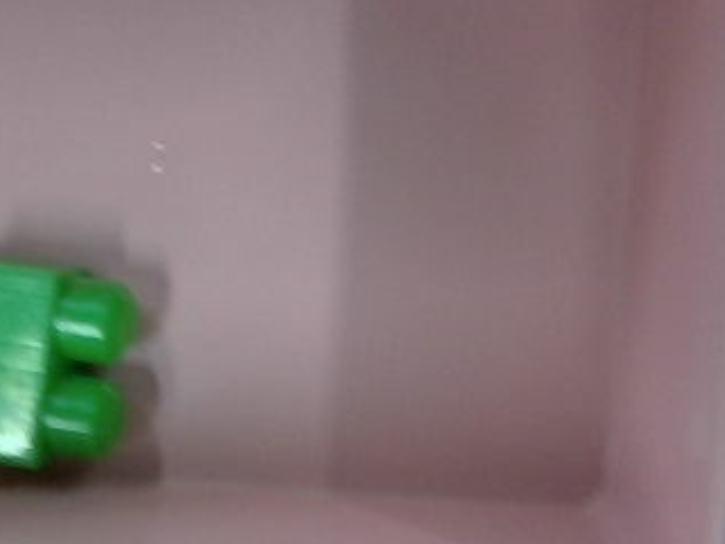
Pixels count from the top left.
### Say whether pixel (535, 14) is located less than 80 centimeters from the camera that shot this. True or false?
true

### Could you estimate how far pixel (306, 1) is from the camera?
approx. 35.5 centimeters

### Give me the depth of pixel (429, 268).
approx. 35.5 centimeters

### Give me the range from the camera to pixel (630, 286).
approx. 34.4 centimeters

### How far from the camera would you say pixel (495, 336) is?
approx. 35.4 centimeters

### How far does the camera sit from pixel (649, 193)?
approx. 33.1 centimeters

